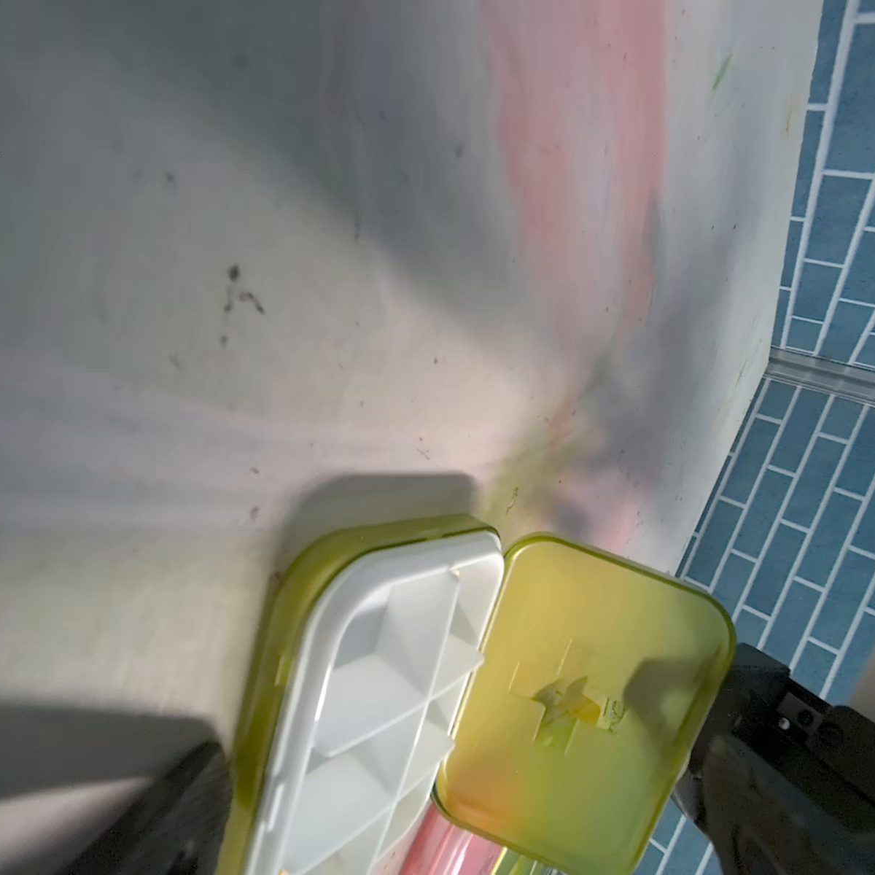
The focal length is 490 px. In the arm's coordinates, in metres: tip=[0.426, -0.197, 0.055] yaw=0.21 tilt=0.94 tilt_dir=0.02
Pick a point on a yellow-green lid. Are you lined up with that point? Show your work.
Yellow-green lid: pixel (607, 645)
Going straight down, the gripper lands at: (333, 639)
Gap right in the picture ≈ 0.062 m
Gap up in the picture ≈ -0.034 m
Picture right, in the arm's axes = (cos(yaw), sin(yaw)) = (cos(0.21), sin(0.21)) = (0.978, 0.208)
Picture up, in the arm's axes = (-sin(yaw), cos(yaw)) = (-0.208, 0.978)
Move = gap right * picture right + gap up * picture up = 0.062 * (0.978, 0.208) + (-0.034) * (-0.208, 0.978) = (0.068, -0.020) m
Target = tip + move = (0.426, -0.197) + (0.068, -0.020) = (0.494, -0.217) m
Distance to move = sqrt(0.068^2 + (-0.020)^2) = 0.071 m
Lined up (within 0.02 m)? 0.071 >= 0.02, so no
